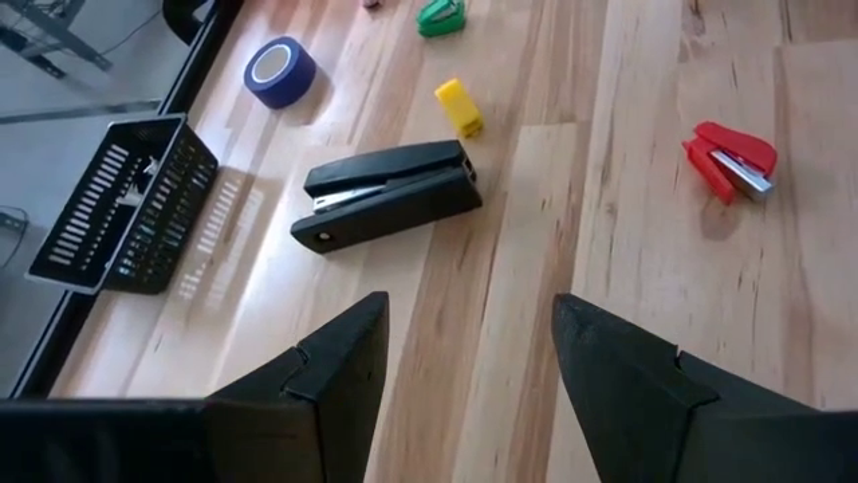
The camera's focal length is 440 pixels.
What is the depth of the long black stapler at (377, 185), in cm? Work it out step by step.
True size ~ 5.4 cm
Edges: (368, 153), (392, 233)
Apparent size = sqrt((392 - 368)**2 + (233 - 153)**2) = 84 px
Distance = focal length * true size / apparent size = 440 * 5.4 / 84 = 28.3 cm
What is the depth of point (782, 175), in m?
0.21
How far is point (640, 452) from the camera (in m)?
0.07
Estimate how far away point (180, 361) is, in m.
0.32
